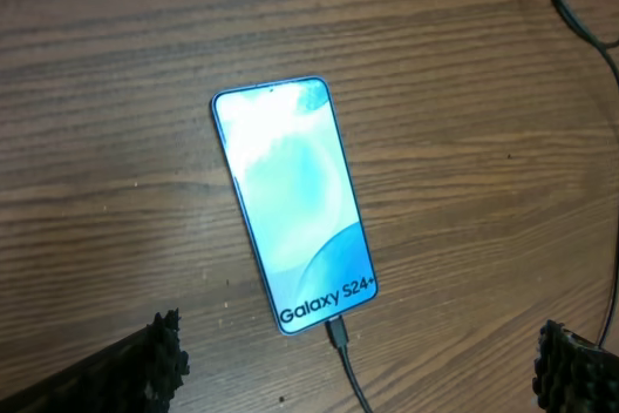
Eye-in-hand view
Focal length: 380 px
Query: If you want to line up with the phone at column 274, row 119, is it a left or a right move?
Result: left
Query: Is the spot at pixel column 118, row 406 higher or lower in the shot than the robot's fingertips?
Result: lower
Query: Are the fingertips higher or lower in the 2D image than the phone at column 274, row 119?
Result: lower
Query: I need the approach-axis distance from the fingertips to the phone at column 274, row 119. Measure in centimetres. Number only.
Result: 16.9
